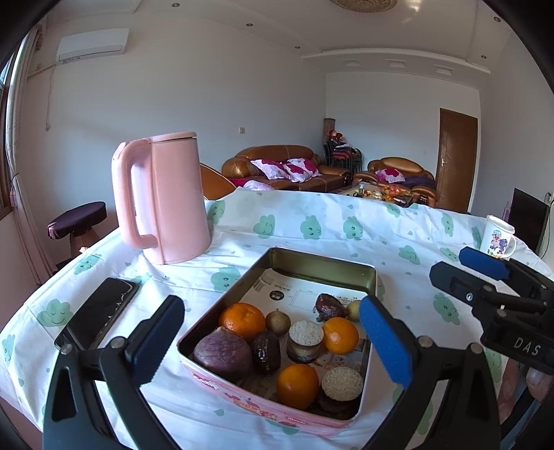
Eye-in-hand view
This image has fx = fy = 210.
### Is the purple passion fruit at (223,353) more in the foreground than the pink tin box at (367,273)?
yes

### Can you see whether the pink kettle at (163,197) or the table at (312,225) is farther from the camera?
the table

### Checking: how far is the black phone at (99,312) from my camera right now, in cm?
approximately 20.1 cm

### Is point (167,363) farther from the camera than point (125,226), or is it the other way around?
point (125,226)

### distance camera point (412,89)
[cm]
approximately 276.0 cm

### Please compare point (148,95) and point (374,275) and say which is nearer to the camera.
point (374,275)

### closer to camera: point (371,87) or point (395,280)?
point (395,280)

